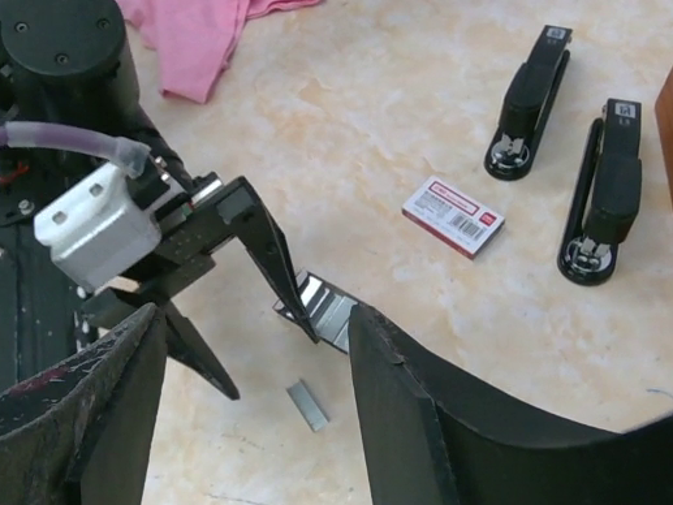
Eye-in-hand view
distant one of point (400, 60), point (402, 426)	point (400, 60)
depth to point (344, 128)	52.2 centimetres
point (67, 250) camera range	21.3 centimetres
